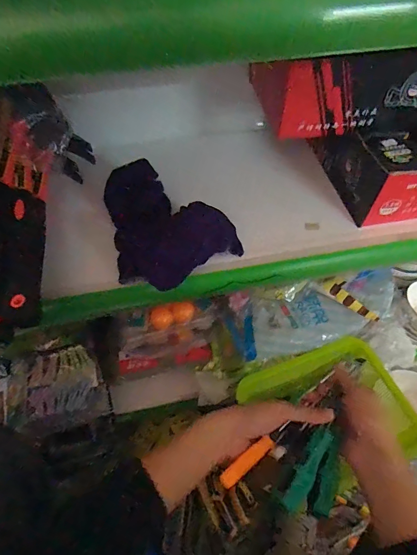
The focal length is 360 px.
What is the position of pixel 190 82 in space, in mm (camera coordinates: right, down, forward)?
(-28, -296, 548)

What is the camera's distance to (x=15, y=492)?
24.58 inches

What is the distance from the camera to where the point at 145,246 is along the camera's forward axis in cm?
44.7

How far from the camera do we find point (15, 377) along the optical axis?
620mm

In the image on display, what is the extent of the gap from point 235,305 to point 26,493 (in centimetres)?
48.7

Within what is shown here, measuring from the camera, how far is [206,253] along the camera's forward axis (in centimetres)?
44.3

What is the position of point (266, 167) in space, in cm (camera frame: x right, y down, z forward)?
(9.1, -17.4, 57.1)

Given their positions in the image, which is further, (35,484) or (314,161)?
(35,484)

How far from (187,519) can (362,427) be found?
468mm

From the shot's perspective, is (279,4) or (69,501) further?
(69,501)

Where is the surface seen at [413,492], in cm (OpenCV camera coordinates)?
(18.8, 19.7, 33.1)

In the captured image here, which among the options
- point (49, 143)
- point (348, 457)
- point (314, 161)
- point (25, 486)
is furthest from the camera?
point (25, 486)

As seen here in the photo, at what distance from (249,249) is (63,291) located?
0.800 feet

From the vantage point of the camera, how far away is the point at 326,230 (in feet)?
1.679

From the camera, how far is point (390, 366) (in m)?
0.699

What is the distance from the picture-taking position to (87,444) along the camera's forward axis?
65.3 cm

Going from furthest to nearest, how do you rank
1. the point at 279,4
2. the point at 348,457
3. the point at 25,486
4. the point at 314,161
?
1. the point at 25,486
2. the point at 314,161
3. the point at 348,457
4. the point at 279,4

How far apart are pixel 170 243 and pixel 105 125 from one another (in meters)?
0.217

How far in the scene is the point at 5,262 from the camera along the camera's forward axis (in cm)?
39.4

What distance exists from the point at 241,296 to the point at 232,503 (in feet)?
1.365

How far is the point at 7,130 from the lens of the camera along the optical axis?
0.426m

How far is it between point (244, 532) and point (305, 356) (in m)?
0.366
